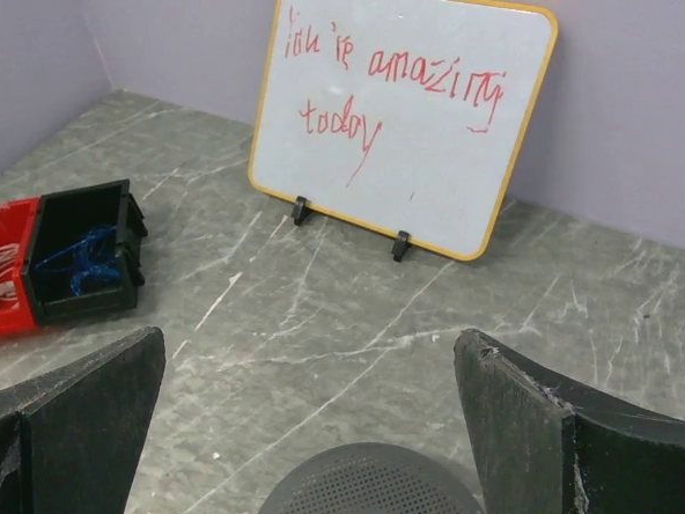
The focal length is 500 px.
1. For this image, determine the depth of the black perforated spool.
a. 9.5 cm
b. 85.7 cm
c. 41.1 cm
d. 19.7 cm
c
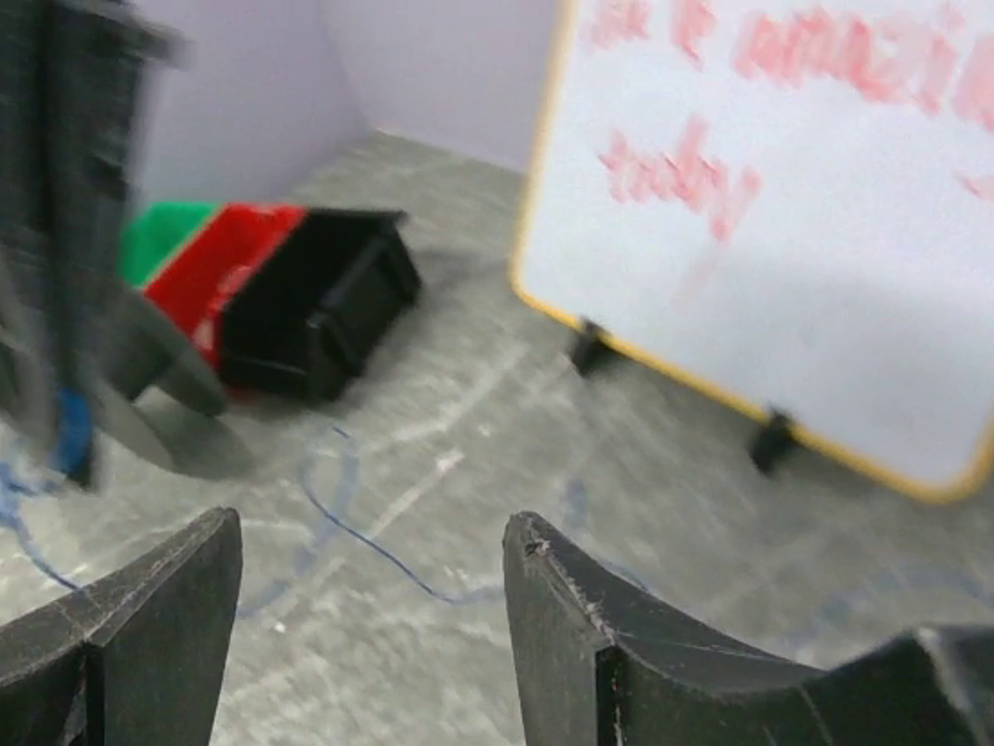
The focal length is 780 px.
2. For this image, determine the depth of the white orange-framed whiteboard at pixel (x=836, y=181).
a. 72.8 cm
b. 41.1 cm
c. 128.8 cm
b
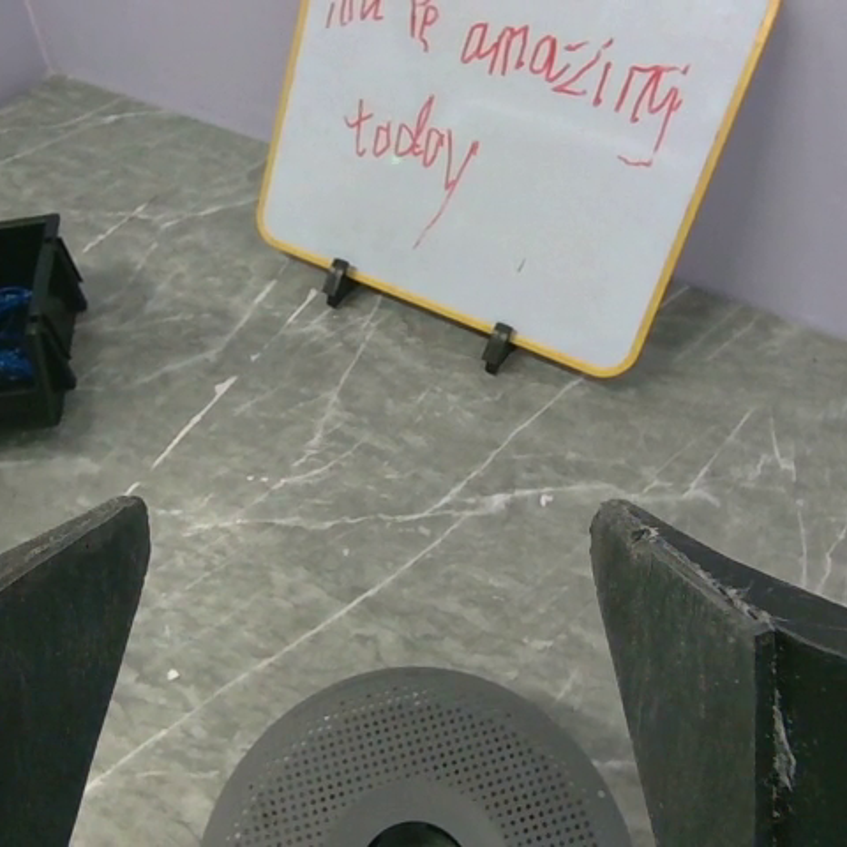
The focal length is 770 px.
3. For this image, determine the depth of the black perforated spool.
a. 37.2 cm
b. 62.6 cm
a
